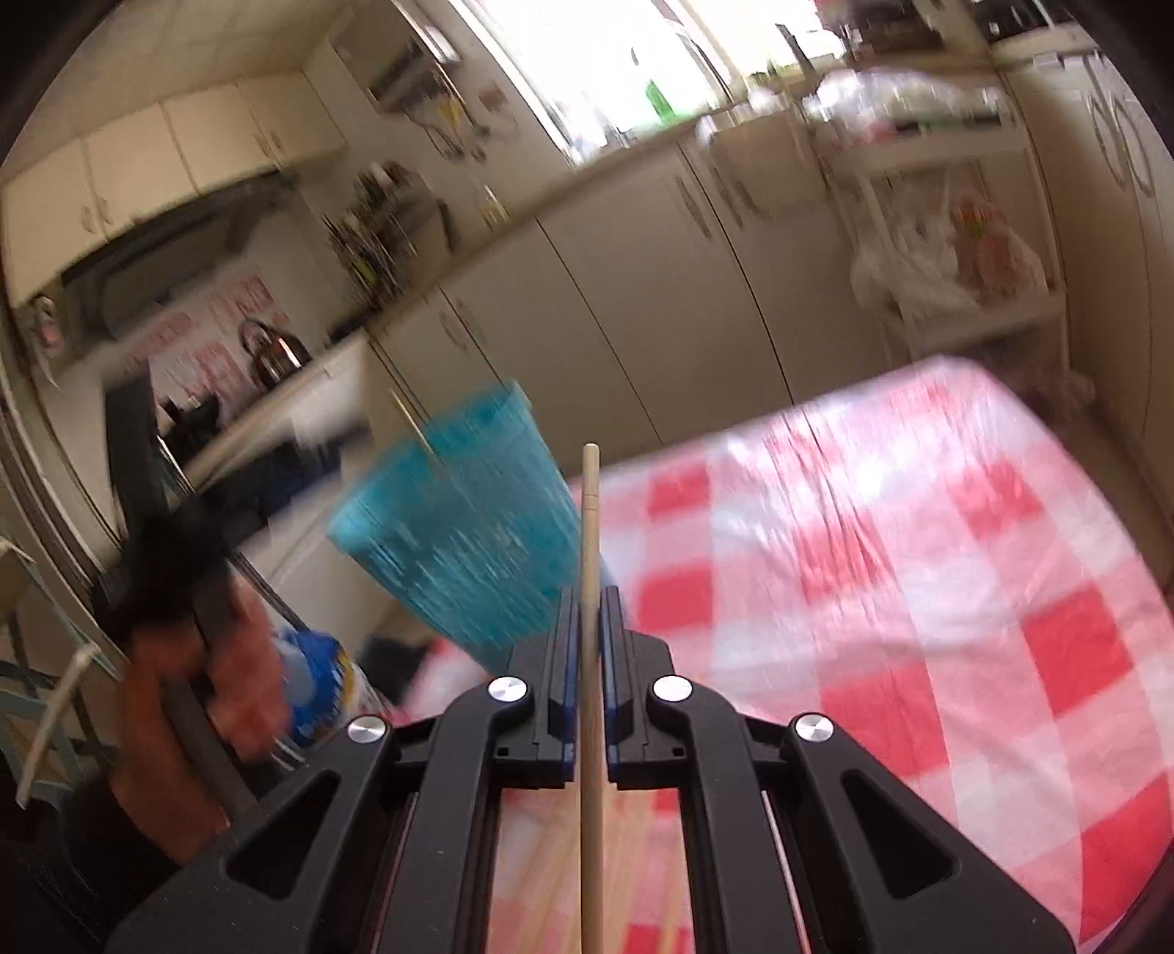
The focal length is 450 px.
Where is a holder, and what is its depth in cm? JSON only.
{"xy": [469, 529], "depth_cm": 20.0}
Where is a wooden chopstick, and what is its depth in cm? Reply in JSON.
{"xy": [588, 587], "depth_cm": 13.0}
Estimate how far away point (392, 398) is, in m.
1.43
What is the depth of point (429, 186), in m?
1.44
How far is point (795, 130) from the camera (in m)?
0.50
